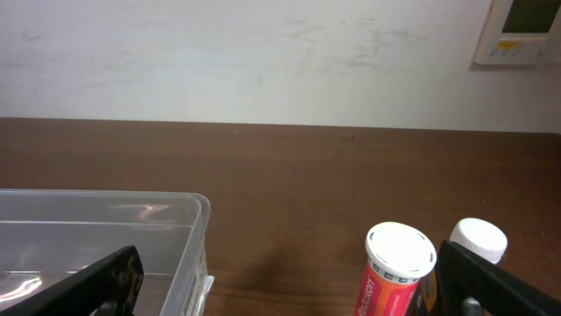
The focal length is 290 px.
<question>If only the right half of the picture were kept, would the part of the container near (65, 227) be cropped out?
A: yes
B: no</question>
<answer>A</answer>
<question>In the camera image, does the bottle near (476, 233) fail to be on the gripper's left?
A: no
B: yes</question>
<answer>B</answer>
